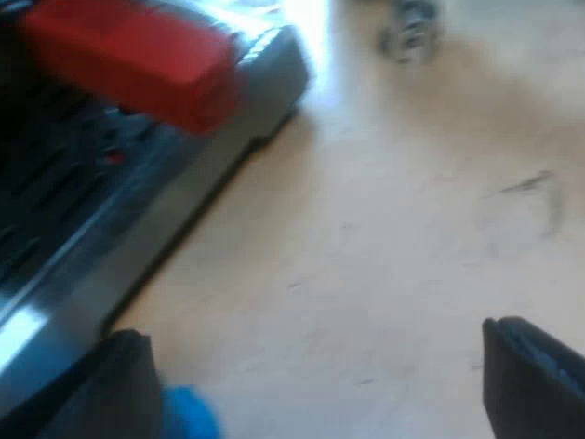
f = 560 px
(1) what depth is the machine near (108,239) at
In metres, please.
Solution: Estimated at 0.27 metres.
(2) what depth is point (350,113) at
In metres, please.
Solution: Estimated at 0.40 metres.
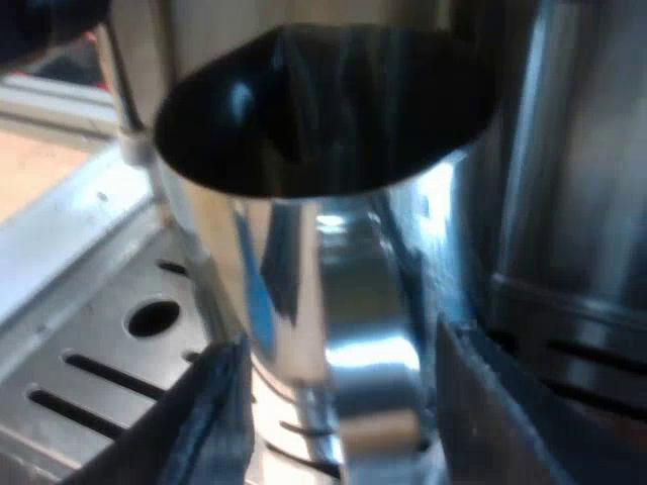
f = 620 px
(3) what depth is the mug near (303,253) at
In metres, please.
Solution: Estimated at 0.12 metres.
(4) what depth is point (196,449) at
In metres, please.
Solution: Estimated at 0.09 metres.
